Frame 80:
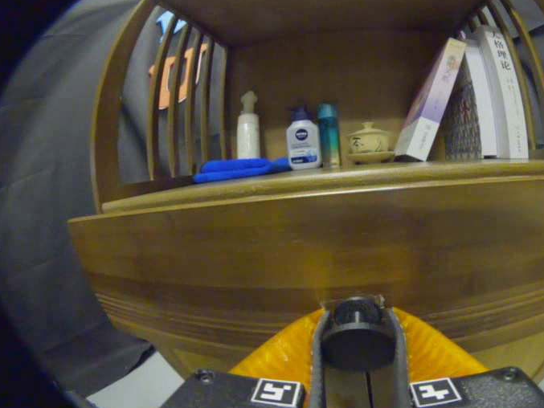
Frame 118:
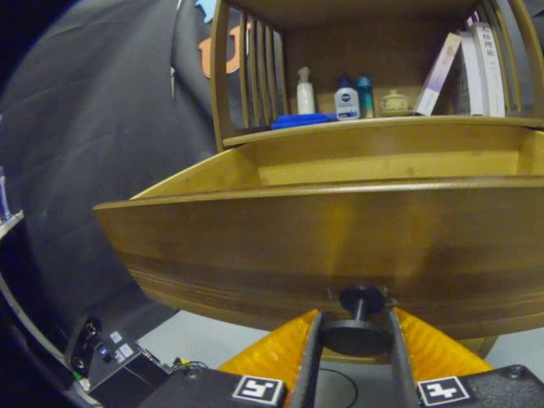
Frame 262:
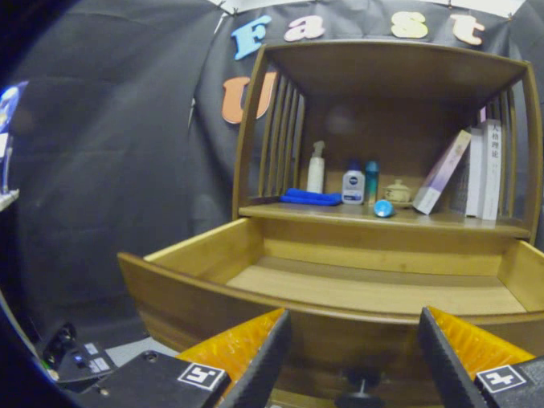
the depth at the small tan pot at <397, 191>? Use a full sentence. The depth of the small tan pot at <397, 191> is 61.5 cm.
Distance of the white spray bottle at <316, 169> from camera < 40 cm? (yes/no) no
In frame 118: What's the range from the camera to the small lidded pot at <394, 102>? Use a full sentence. From the lens, the small lidded pot at <394, 102> is about 52.3 cm away.
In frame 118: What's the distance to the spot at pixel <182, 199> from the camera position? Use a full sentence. The z-distance from the camera to the spot at pixel <182, 199> is 17.4 cm.
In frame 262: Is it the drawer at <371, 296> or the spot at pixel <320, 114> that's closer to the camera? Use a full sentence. Out of the drawer at <371, 296> and the spot at pixel <320, 114>, closest to the camera is the drawer at <371, 296>.
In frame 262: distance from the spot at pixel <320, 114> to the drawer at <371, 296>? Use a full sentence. The segment joining the spot at pixel <320, 114> and the drawer at <371, 296> has a length of 63.9 cm.
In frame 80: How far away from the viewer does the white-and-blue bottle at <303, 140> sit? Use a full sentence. Looking through the camera, the white-and-blue bottle at <303, 140> is about 47.3 cm away.
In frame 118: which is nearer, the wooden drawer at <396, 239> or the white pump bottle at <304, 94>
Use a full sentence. Between the wooden drawer at <396, 239> and the white pump bottle at <304, 94>, the one more in the foreground is the wooden drawer.
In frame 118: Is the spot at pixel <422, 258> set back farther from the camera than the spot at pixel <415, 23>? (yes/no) no
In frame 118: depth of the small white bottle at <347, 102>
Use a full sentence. The scene depth at the small white bottle at <347, 102> is 60.6 cm.
